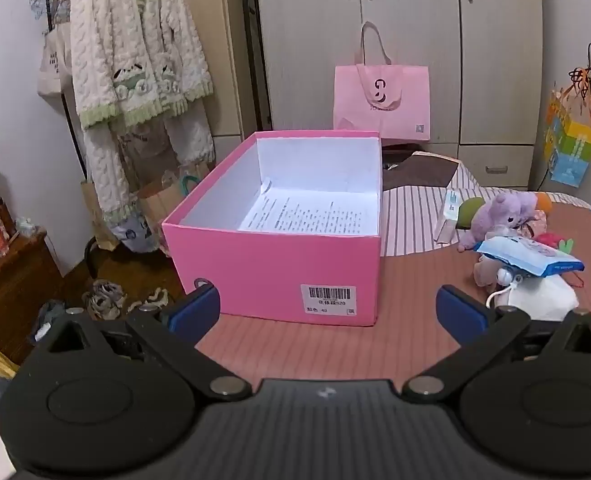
(1) Point x=451, y=305 vs point x=387, y=326, which is nearer the lens?
a: point x=387, y=326 b: point x=451, y=305
Solution: b
(2) What's the camera's distance to point x=533, y=82?
a: 0.925 m b: 1.650 m
Solution: a
(3) Camera-to-point x=189, y=24 range?
a: 0.285 m b: 1.018 m c: 0.539 m d: 0.151 m
Solution: b
(4) For point x=160, y=47 and point x=469, y=178, whose distance to the camera is larger?
a: point x=160, y=47 b: point x=469, y=178
Solution: a
(5) I need to know: is point x=422, y=261 over 0.2 m from the camera?
a: No b: Yes
Solution: b
